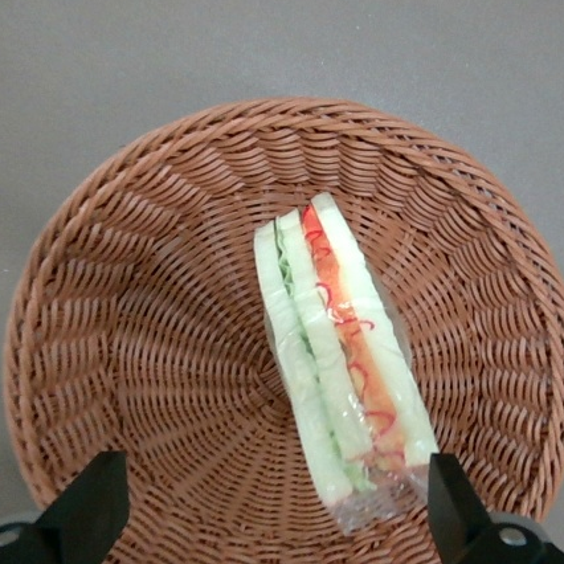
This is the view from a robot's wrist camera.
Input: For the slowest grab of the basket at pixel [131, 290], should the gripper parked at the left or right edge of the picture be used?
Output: Right
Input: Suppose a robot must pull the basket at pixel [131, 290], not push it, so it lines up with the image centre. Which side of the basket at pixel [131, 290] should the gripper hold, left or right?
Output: Right
